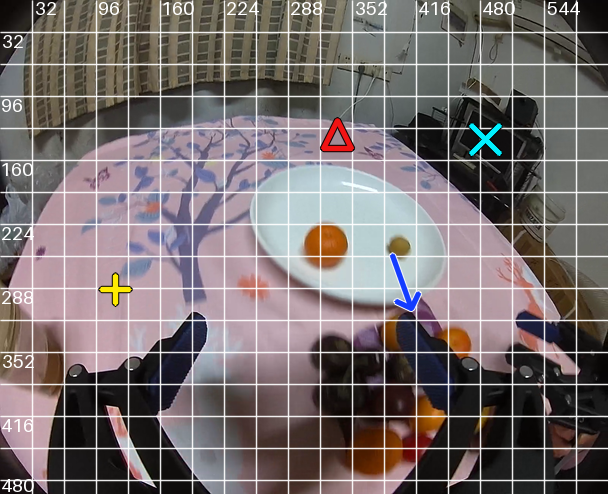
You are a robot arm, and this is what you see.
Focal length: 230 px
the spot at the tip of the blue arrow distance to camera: 0.232 m.
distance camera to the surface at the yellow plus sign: 0.189 m.
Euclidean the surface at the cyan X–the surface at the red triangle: 1.165 m.
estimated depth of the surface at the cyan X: 0.971 m.
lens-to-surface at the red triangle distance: 0.564 m.
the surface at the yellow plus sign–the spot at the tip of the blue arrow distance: 0.324 m.
